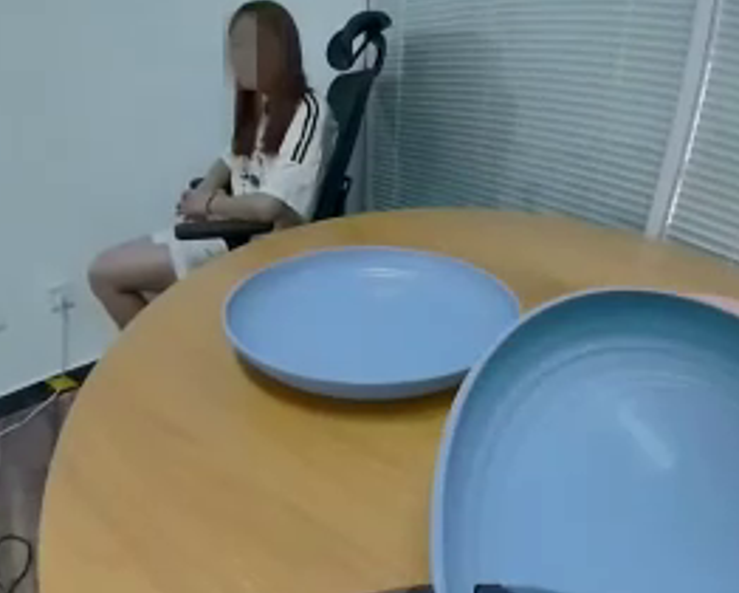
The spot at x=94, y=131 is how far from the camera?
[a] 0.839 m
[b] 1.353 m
[b]
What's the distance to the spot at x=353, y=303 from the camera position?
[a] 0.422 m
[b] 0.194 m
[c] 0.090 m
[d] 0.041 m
[a]
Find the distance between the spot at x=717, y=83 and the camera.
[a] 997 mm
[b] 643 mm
[b]
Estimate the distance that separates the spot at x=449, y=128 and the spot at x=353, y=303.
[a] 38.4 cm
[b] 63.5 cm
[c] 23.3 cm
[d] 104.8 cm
[d]
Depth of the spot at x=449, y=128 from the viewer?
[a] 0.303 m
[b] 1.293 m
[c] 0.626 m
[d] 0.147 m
[b]
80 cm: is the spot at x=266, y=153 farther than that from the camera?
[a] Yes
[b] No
[a]
